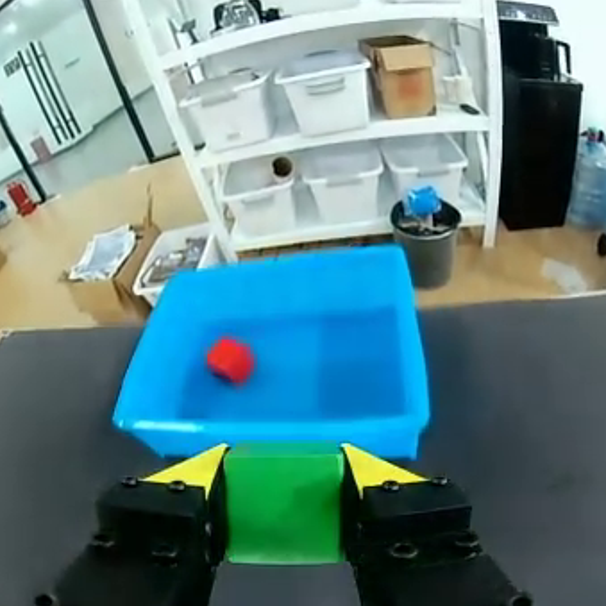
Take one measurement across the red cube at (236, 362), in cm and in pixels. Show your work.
Real size ≈ 4.0 cm
Edges: (211, 350), (251, 370)
Apparent size = √((251 − 211)² + (370 − 350)²) = 45 px
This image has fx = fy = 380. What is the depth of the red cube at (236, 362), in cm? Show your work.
Depth = focal length × real size / apparent size = 380 × 4.0 / 45 = 33.8 cm
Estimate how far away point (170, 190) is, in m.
2.489
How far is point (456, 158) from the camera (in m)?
1.258
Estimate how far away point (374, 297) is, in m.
0.348
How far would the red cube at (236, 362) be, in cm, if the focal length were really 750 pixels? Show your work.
Depth = focal length × real size / apparent size = 750 × 4.0 / 45 = 66.7 cm
